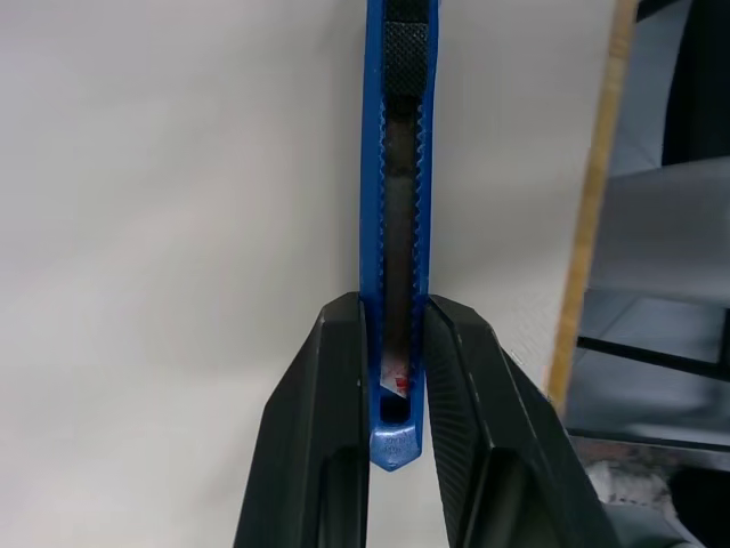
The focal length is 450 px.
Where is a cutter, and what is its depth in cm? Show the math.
Location: (397, 217)
Endpoints: (359, 233), (429, 236)
Size in pixels = √((429 - 359)² + (236 - 233)²) = 70 px
Physical size ≈ 1.4 cm
Depth = focal length · physical size / size in pixels = 450 · 1.4 / 70 = 9.0 cm
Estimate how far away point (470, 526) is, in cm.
6.6
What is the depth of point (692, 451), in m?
0.813
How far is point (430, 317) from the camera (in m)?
0.086
